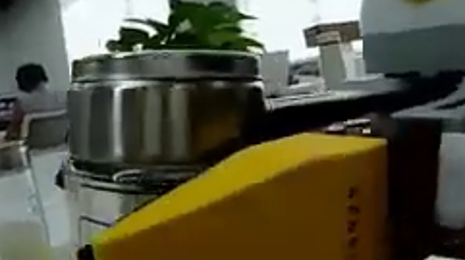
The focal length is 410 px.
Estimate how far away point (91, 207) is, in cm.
7.7
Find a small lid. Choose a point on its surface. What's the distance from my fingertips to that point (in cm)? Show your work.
Where the fingertips would meet: pixel (167, 244), depth ≈ 12.4 cm
Small lid: pixel (164, 62), depth ≈ 7.6 cm
Forward = object depth - fingertip depth = 7.6 - 12.4 = -4.8 cm
Right of the fingertips ≈ 0.1 cm
Down from the fingertips ≈ -5.5 cm
Distance = √(forward² + right² + down²) = √((-4.8)² + 0.1² + (-5.5)²) = 7.3 cm
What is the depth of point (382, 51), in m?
0.14
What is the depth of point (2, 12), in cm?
533.6
